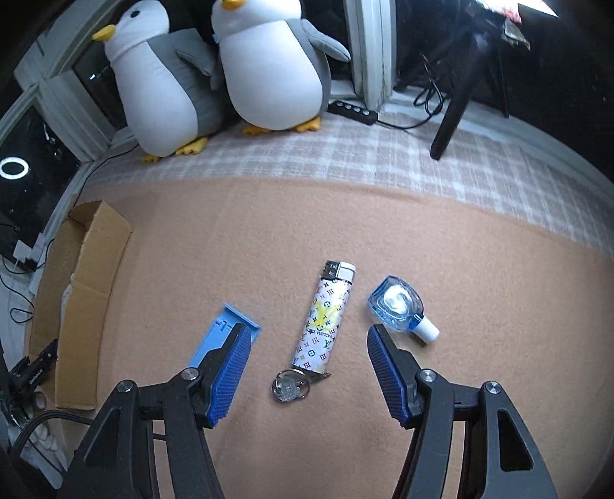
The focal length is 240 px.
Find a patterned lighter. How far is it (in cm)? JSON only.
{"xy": [312, 354], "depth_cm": 15.1}
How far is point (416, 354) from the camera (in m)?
0.147
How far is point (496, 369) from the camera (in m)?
0.127
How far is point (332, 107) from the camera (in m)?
0.265
